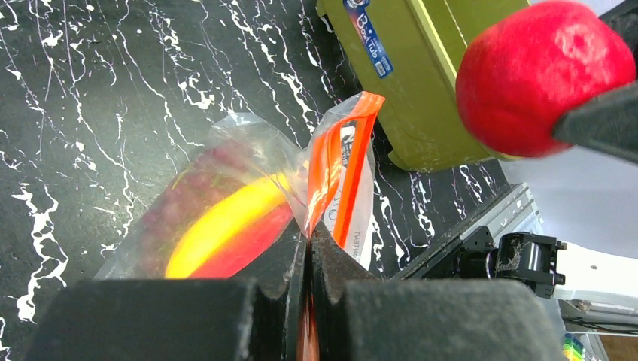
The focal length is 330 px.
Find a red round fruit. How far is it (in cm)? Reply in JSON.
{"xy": [550, 58], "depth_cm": 13.5}
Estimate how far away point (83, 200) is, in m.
0.30
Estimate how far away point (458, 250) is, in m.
0.54
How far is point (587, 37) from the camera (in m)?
0.13
